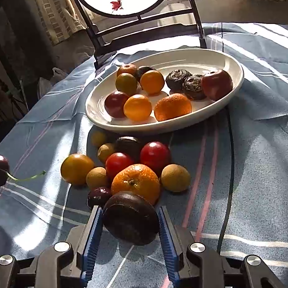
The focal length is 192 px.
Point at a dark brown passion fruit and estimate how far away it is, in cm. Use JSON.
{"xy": [131, 222], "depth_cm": 11.0}
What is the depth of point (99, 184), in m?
0.20
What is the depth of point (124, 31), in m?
1.12
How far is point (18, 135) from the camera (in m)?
0.43
